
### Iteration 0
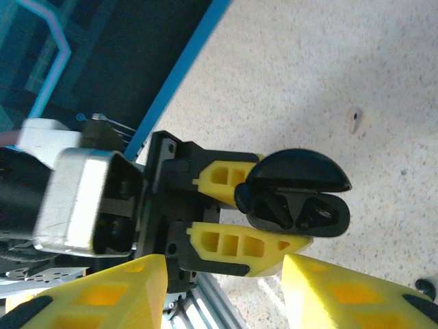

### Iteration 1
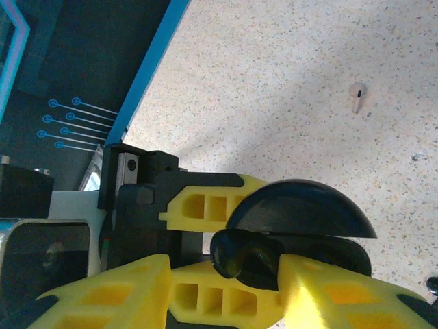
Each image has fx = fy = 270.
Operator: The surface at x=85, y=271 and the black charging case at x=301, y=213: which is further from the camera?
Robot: The surface at x=85, y=271
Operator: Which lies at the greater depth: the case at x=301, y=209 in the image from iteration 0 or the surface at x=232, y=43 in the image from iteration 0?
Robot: The surface at x=232, y=43 in the image from iteration 0
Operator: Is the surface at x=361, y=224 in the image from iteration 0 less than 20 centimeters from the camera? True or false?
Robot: False
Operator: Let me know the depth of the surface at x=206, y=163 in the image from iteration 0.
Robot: Approximately 16.0 centimeters
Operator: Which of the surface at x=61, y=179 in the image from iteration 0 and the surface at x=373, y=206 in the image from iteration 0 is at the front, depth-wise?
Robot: The surface at x=61, y=179 in the image from iteration 0
